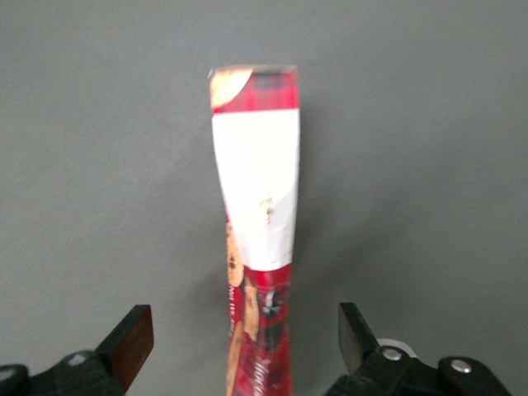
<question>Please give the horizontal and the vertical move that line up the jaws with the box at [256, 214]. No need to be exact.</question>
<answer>Right: 1 cm and up: 5 cm</answer>
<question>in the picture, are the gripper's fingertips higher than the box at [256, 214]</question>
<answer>No</answer>
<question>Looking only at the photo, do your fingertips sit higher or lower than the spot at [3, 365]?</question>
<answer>Higher</answer>
